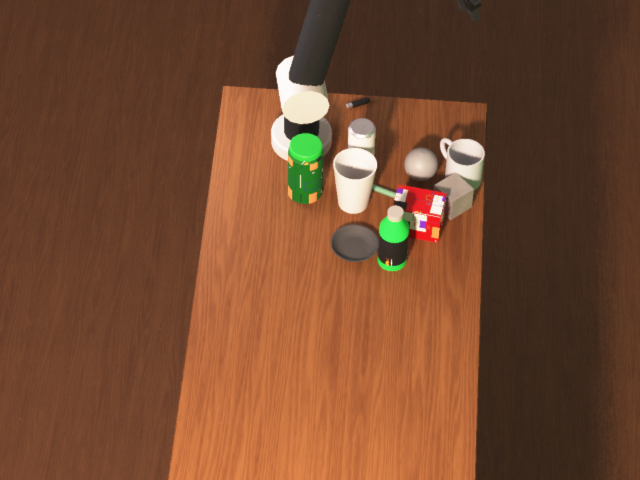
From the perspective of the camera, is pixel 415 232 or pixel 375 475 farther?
pixel 415 232

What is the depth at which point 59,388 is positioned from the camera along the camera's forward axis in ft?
15.840

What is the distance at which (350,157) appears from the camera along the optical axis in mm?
4198

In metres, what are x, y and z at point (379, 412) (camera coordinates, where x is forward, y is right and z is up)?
(3.921, 0.109, -0.315)

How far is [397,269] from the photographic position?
4134 mm

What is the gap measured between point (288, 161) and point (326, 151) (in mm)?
163

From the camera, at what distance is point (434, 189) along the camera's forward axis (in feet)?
13.824

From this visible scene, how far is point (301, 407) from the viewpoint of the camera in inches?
154.52

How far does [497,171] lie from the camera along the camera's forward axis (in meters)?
5.276

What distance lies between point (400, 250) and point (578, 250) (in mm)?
1127

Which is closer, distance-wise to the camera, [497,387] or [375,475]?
[375,475]

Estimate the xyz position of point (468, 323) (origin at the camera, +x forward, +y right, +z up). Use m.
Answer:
(4.058, 0.280, -0.158)

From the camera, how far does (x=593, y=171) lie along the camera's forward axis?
17.331 feet

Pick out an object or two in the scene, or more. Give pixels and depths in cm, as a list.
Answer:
- bowl (354, 243): 417.2 cm
- ball (420, 164): 423.6 cm

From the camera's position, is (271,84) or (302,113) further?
(271,84)

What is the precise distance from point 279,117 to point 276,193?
0.177m

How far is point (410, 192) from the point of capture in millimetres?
4162

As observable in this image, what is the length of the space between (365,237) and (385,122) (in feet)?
1.034
